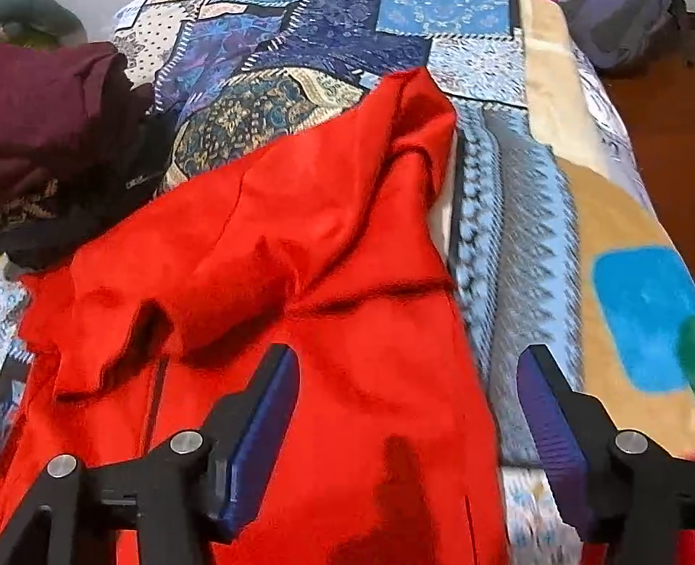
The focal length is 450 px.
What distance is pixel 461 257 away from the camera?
26.5 centimetres

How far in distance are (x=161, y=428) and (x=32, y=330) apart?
262 millimetres

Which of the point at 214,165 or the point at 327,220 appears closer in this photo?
the point at 327,220

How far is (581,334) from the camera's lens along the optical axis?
0.24 metres

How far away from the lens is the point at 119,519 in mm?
67

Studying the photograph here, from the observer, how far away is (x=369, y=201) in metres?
0.25

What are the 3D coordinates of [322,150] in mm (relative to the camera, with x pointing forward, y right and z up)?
(294, -18, 89)

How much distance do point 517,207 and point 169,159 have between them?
1.222ft

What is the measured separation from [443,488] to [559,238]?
175 millimetres

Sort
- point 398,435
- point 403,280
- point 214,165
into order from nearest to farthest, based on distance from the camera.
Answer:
point 398,435, point 403,280, point 214,165

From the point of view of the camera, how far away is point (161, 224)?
335 mm

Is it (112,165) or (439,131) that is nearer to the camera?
(439,131)

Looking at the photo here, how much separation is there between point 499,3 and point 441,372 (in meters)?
0.58

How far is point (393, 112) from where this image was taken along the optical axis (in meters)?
0.26

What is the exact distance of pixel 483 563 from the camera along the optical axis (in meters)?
0.16

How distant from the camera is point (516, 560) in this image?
16.5cm

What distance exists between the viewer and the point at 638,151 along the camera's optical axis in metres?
0.93

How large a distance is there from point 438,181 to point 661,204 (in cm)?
89.6

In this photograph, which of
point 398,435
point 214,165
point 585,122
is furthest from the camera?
point 585,122

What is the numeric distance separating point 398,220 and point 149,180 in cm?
34.4

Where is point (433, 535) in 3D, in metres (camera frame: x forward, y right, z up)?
(0.170, 0.034, -0.111)

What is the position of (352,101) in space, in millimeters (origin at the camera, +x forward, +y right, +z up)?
(424, 2, 181)
